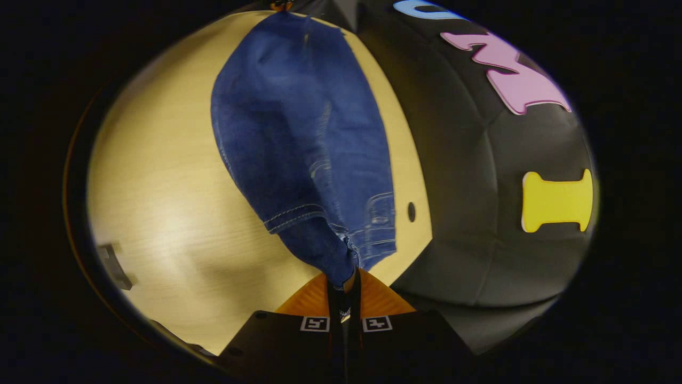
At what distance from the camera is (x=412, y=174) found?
411 millimetres

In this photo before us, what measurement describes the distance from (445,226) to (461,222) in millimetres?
55

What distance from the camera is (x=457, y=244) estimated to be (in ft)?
1.24

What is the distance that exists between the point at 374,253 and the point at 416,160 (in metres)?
0.33

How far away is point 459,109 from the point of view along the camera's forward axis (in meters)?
0.28

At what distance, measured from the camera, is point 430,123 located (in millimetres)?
376

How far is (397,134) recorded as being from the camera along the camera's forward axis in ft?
1.26

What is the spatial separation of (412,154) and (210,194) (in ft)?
1.51

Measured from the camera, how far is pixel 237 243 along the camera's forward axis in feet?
0.44

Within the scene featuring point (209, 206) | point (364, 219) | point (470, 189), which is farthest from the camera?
point (470, 189)

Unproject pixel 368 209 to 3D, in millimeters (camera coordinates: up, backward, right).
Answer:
(-31, -262, 43)

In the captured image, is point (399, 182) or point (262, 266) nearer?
point (262, 266)

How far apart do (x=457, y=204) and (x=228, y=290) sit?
0.50 m

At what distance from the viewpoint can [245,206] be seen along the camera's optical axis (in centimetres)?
14.4

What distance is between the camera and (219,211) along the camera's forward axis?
0.13 meters

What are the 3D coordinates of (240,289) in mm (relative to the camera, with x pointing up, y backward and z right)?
(-108, -120, -100)

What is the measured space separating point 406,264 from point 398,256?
0.06 m

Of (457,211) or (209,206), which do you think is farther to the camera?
(457,211)

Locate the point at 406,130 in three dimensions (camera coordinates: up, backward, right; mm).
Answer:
(200, -429, 186)

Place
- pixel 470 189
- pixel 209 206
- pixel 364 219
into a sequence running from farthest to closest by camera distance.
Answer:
pixel 470 189, pixel 364 219, pixel 209 206

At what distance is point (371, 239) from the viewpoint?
0.25m

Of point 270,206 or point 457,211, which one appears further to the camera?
point 457,211

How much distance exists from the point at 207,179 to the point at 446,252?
1.854 ft
